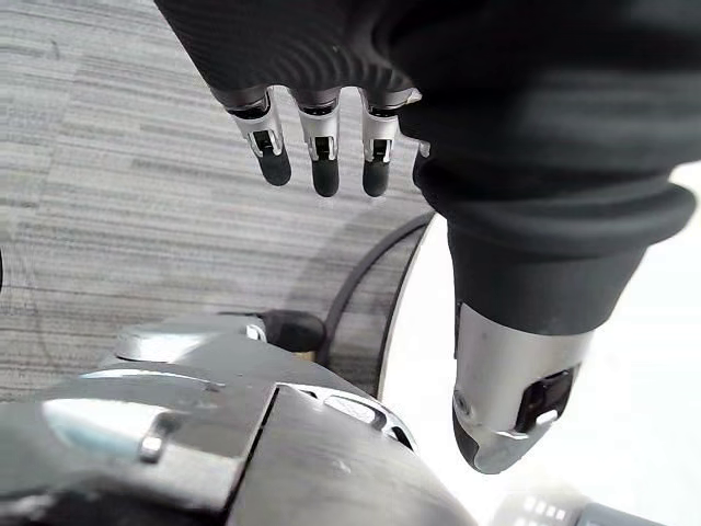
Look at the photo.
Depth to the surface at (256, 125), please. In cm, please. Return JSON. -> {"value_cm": 14.3}
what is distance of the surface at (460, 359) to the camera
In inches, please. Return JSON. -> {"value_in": 3.5}
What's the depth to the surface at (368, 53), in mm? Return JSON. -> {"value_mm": 72}
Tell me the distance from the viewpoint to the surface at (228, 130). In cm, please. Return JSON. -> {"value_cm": 60.4}
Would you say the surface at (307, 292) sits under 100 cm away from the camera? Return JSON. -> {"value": true}
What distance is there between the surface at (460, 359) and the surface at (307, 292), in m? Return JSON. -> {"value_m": 0.493}
